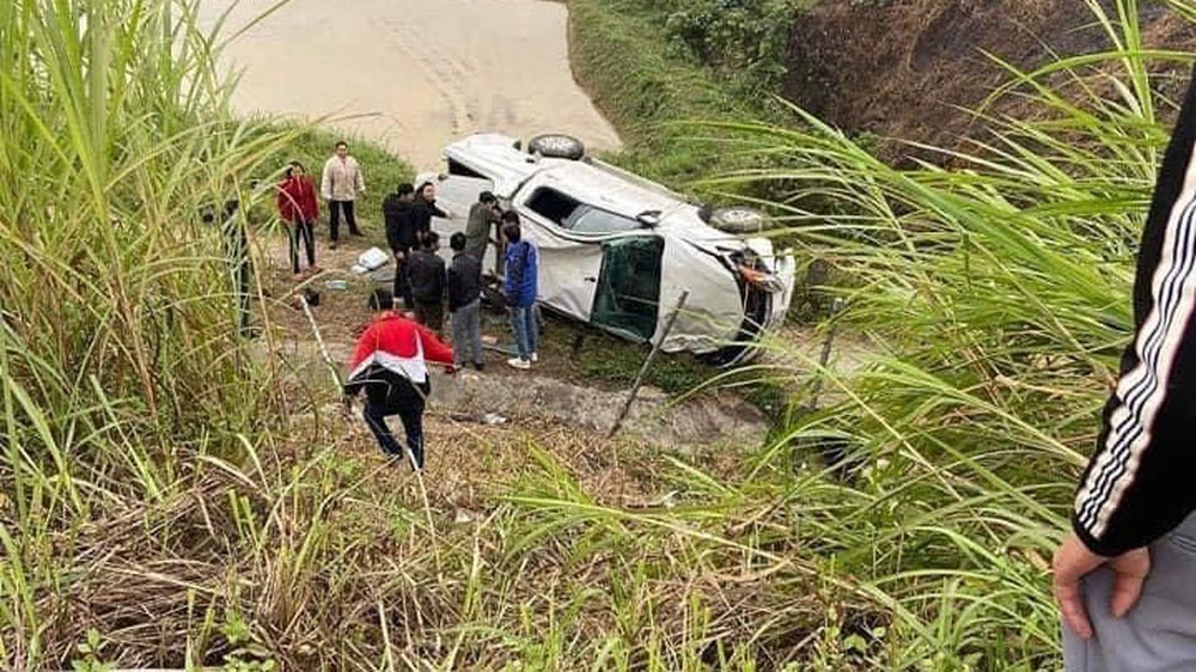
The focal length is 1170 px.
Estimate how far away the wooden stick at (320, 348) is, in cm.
334.8
